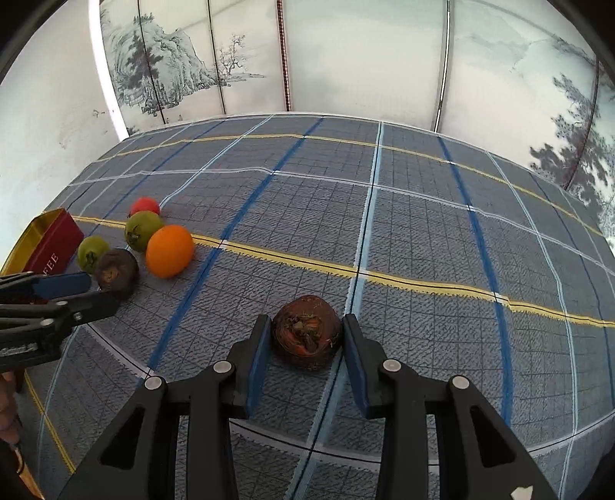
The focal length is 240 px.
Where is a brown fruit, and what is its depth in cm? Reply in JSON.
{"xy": [306, 337], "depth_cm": 10.4}
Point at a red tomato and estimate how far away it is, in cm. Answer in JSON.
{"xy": [144, 204], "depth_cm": 18.2}
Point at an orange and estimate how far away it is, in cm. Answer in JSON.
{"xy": [169, 252], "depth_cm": 14.1}
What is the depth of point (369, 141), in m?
0.29
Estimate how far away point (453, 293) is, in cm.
13.3
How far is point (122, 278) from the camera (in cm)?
13.4
